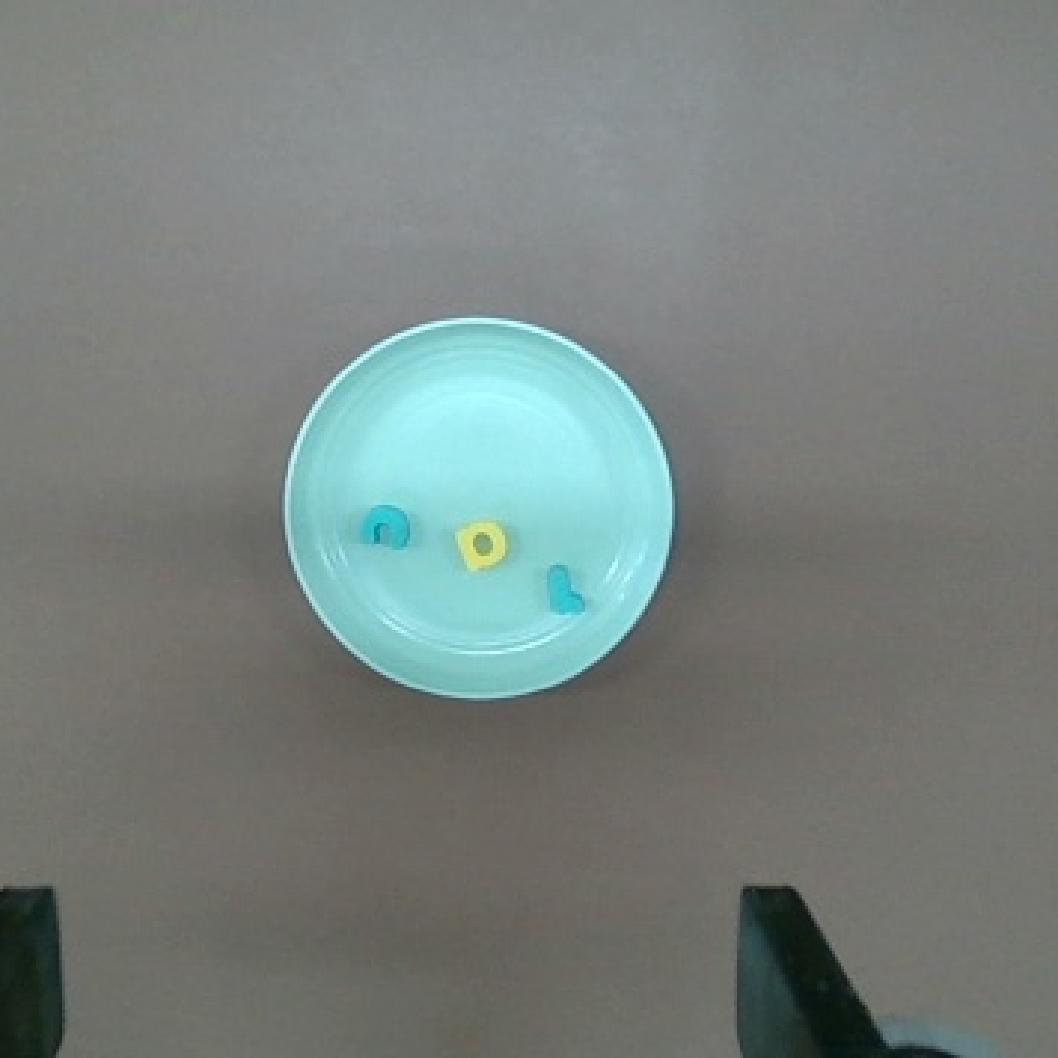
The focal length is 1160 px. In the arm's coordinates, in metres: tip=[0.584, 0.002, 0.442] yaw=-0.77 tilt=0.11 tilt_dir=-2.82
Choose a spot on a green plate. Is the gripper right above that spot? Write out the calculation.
Green plate: pixel (485, 402)
Where the gripper would land: (499, 438)
Error right in the image ≈ -0.006 m
Error up in the image ≈ 0.019 m
Image right, in the arm's axes = (cos(yaw), sin(yaw)) = (cos(-0.77), sin(-0.77)) = (0.718, -0.696)
Image up, in the arm's axes = (-sin(yaw), cos(yaw)) = (0.696, 0.718)
Move = error right * image right + error up * image up = -0.006 * (0.718, -0.696) + 0.019 * (0.696, 0.718) = (0.009, 0.018) m
Target = tip + move = (0.584, 0.002) + (0.009, 0.018) = (0.593, 0.020) m
Distance to move = sqrt(0.009^2 + 0.018^2) = 0.02012 m
Lined up (within 0.02 m)? 0.02012 >= 0.02, so no
